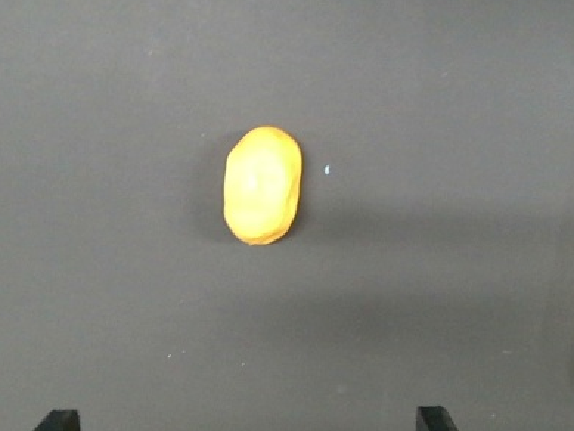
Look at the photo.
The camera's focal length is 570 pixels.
Where along the depth axis is pixel (5, 238), counting from the camera? Use cm. Digits only. 49.4
Report the point-to-point distance between pixel (527, 142) and pixel (300, 261). Use cm. Digits only. 21.7
Guess how far pixel (527, 142) is from the lens. Use cm. Digits only. 48.1
Check whether the distance from the camera to pixel (111, 245) exceeds 40 cm. Yes
